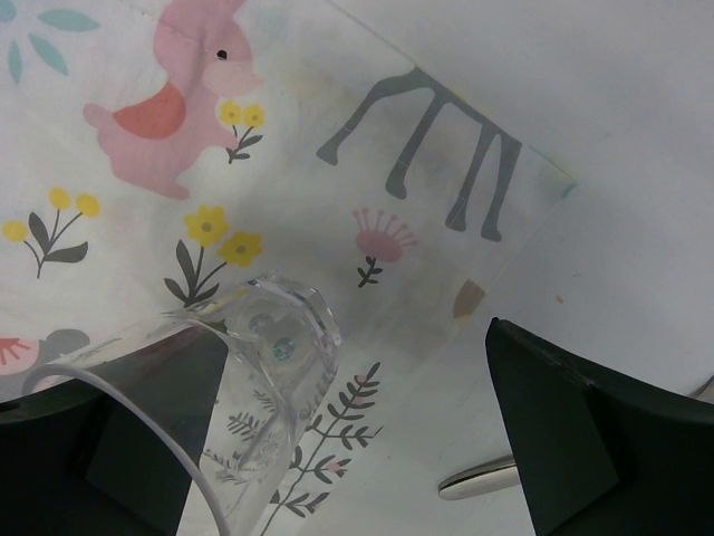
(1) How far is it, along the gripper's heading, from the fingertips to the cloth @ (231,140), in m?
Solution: 0.037 meters
